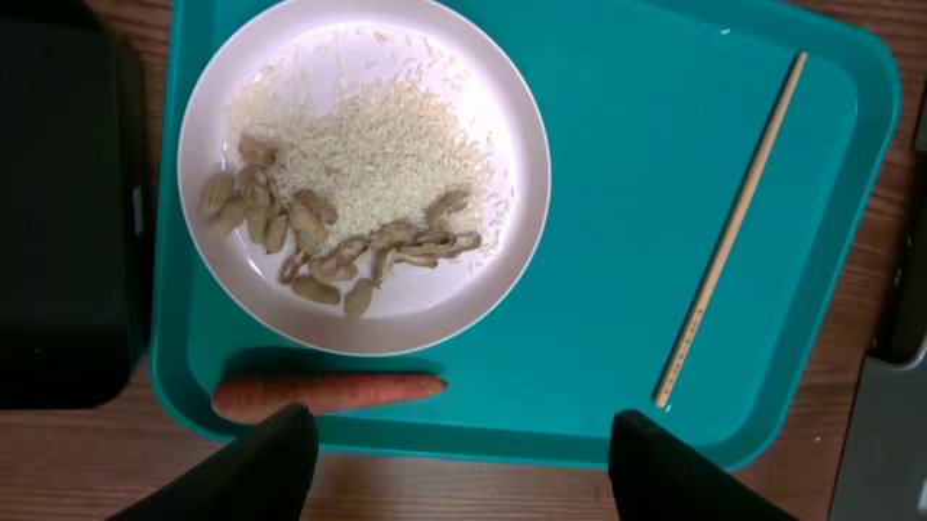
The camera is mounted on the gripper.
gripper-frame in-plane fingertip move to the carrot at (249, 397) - left by 11.6 cm; down by 10.5 cm
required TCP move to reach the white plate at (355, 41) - left by 5.4 cm; up by 6.8 cm; forward by 18.6 cm
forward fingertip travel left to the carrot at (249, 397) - 12.4 cm
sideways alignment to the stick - right by 15.2 cm
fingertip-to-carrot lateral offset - left by 11.6 cm
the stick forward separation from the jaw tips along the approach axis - 19.3 cm
